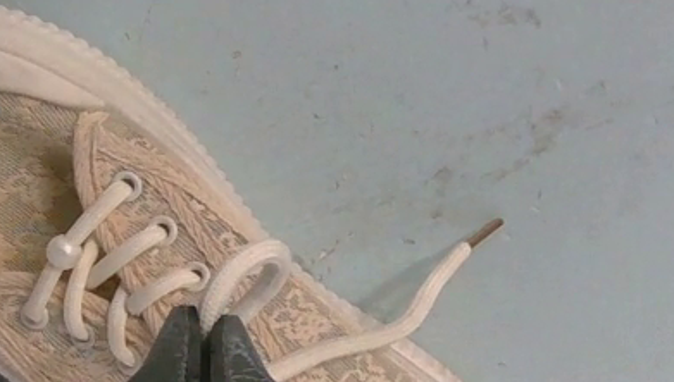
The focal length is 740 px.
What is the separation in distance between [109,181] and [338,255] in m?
0.091

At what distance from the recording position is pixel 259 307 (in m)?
0.199

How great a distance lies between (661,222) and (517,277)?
0.169 feet

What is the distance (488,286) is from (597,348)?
0.045 metres

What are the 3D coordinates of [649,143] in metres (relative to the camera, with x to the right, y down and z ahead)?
(0.103, -0.015, 0.270)

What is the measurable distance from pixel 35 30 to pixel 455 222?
0.152 m

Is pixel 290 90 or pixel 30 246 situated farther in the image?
pixel 290 90

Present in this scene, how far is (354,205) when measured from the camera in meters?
0.261

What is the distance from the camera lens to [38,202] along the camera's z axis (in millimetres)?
214

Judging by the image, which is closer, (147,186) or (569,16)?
(147,186)

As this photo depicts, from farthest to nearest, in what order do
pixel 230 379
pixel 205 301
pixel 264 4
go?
1. pixel 264 4
2. pixel 205 301
3. pixel 230 379

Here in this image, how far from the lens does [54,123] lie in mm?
201

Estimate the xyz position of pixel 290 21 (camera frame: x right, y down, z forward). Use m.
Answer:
(-0.017, -0.056, 0.252)

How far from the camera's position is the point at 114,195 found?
0.199m

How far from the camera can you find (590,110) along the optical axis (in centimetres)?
26.7

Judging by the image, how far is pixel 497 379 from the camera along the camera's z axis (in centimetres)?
27.3

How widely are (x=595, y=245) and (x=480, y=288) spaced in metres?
0.042

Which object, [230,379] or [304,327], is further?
[304,327]

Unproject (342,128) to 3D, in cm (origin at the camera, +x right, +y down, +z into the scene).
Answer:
(0.1, -2.1, 25.8)

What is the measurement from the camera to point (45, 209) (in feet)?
0.705

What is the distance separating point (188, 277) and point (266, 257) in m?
0.022

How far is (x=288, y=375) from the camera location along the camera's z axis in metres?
0.192

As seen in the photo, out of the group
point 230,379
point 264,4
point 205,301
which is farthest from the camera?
point 264,4
